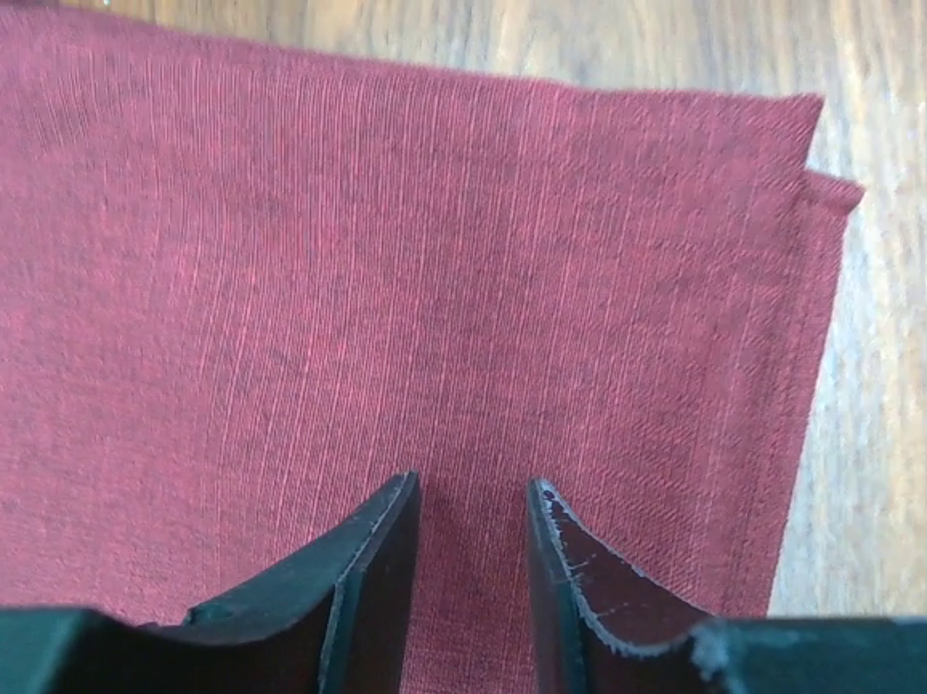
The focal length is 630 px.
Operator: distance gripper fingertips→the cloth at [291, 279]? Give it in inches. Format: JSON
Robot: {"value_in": 2.8}
